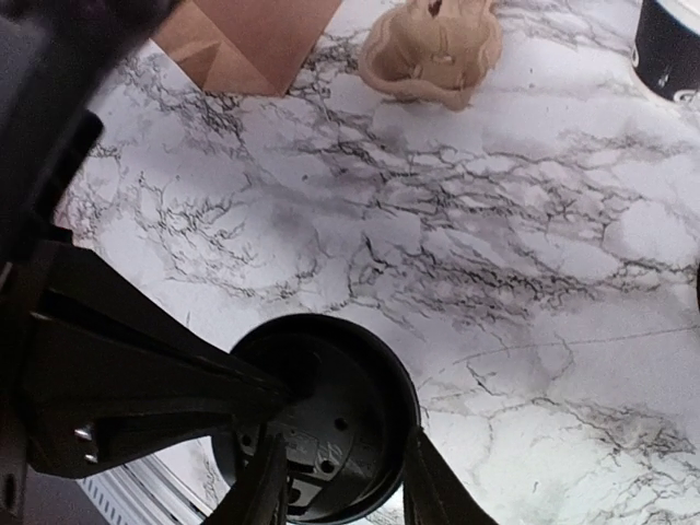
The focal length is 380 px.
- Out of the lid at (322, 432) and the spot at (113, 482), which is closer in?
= lid at (322, 432)
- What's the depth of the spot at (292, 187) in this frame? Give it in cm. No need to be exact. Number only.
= 30
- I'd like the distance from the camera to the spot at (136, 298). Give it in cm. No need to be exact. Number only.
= 9
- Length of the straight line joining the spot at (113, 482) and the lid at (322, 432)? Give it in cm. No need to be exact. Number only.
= 33
